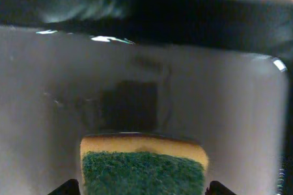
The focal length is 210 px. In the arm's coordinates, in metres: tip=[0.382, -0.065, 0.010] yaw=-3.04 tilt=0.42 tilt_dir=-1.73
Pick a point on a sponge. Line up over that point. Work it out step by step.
Sponge: at (142, 174)
Where the gripper would land: (141, 191)
Error right in the picture: about -0.001 m
Error up in the picture: about 0.011 m
Picture right, in the arm's axes = (cos(yaw), sin(yaw)) = (cos(-3.04), sin(-3.04)) = (-0.995, -0.101)
Picture up, in the arm's axes = (-sin(yaw), cos(yaw)) = (0.101, -0.995)
Move = error right * picture right + error up * picture up = -0.001 * (-0.995, -0.101) + 0.011 * (0.101, -0.995) = (0.002, -0.011) m
Goal = tip + move = (0.382, -0.065) + (0.002, -0.011) = (0.384, -0.076) m
Length of the move = sqrt(0.002^2 + (-0.011)^2) = 0.011 m
Lined up already (within 0.02 m)? 0.011 < 0.02, so yes
